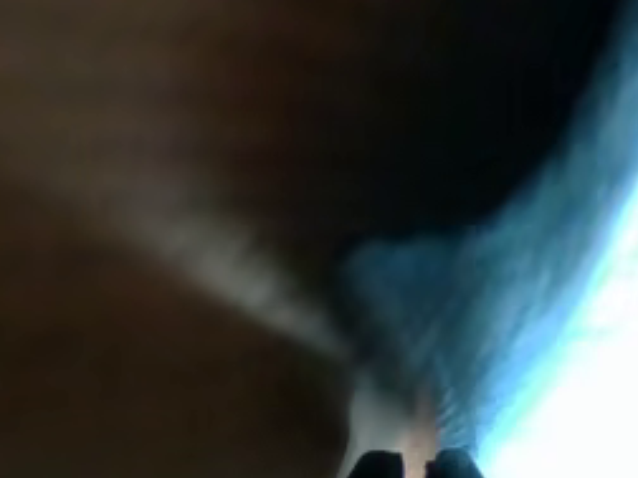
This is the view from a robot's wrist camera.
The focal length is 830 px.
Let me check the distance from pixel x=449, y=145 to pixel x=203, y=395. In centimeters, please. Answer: Estimated: 3.3 centimeters.
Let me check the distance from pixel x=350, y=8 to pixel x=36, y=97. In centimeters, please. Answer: Estimated: 2.4 centimeters.
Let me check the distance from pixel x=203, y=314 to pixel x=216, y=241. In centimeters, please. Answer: Estimated: 0.7 centimeters.
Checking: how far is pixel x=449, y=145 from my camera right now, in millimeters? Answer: 80 millimeters, roughly.
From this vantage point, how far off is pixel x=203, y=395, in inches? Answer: 2.7 inches or so.
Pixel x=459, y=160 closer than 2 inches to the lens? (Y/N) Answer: N
